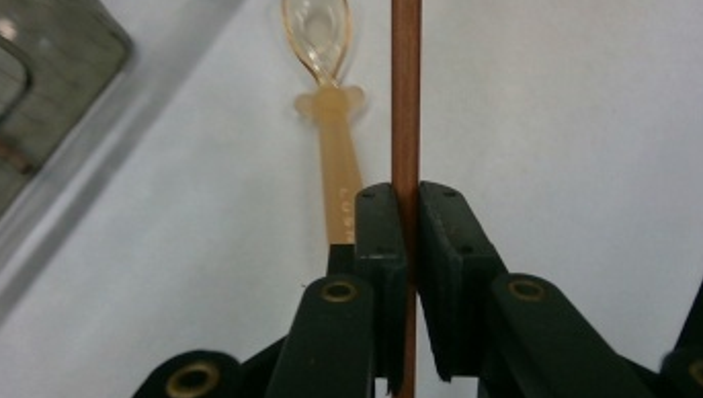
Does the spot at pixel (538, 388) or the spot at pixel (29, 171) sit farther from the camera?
the spot at pixel (29, 171)
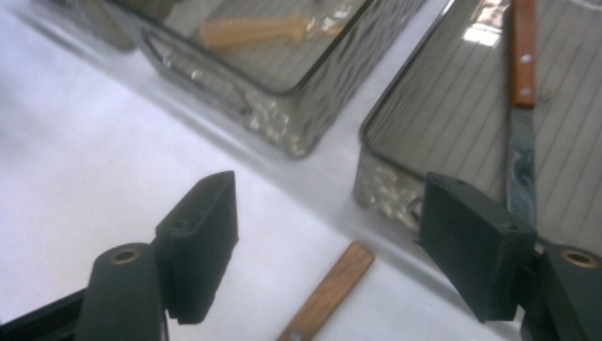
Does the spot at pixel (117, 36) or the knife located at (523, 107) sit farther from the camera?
the spot at pixel (117, 36)
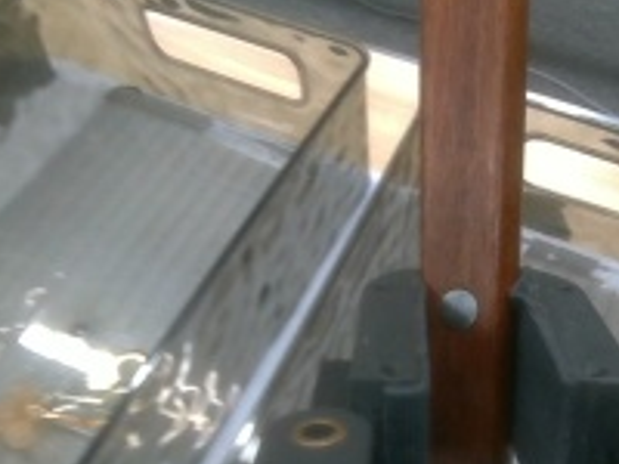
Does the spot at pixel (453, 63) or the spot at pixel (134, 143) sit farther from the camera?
the spot at pixel (134, 143)
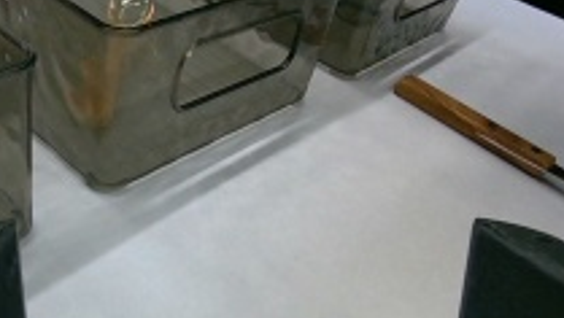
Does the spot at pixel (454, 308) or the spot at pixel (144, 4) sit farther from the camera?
the spot at pixel (144, 4)
